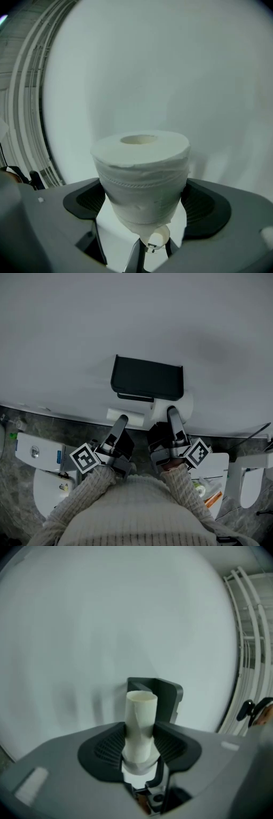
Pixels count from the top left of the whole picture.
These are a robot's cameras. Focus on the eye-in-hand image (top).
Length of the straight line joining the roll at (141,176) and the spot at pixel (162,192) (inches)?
1.1
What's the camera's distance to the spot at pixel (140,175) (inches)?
2.2
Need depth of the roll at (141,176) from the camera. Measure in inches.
2.2
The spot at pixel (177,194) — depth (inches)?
2.9
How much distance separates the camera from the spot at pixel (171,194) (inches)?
2.6
